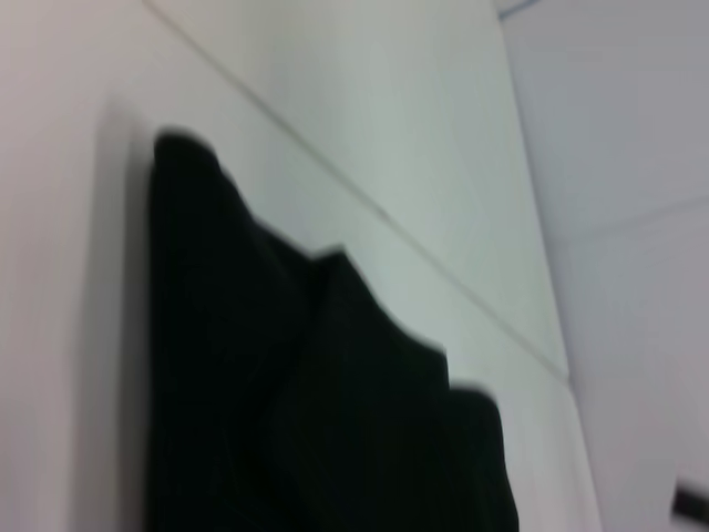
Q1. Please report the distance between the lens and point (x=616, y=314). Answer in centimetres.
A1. 81.9

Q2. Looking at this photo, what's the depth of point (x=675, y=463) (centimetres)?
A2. 73.2

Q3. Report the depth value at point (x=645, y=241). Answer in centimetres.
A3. 82.8

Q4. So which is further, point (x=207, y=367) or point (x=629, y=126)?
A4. point (x=629, y=126)

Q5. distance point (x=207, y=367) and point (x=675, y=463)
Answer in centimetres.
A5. 65.8

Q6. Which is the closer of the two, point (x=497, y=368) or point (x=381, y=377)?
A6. point (x=381, y=377)

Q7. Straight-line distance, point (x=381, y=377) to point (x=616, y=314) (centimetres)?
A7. 56.2

